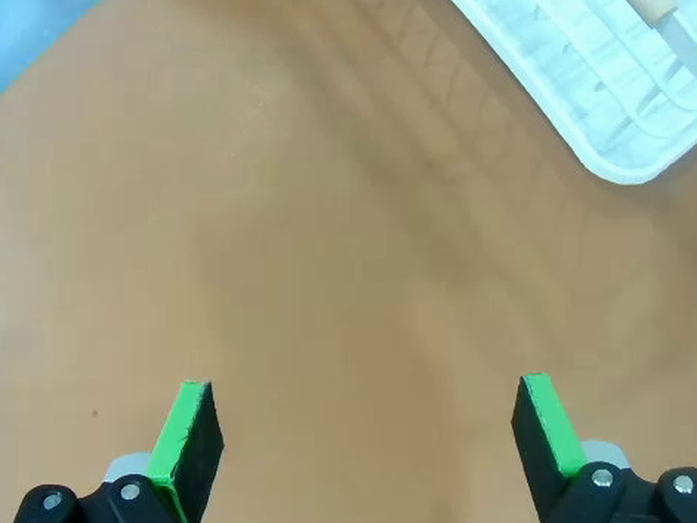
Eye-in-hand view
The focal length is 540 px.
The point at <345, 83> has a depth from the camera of 30.7 cm.
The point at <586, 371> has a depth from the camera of 27.5 cm.
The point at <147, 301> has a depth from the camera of 31.5 cm.
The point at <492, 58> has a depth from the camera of 29.6 cm.
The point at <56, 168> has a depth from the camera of 33.4 cm.
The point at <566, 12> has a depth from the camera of 28.5 cm.
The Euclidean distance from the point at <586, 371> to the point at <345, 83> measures 21.7 cm.
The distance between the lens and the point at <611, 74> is 27.8 cm.
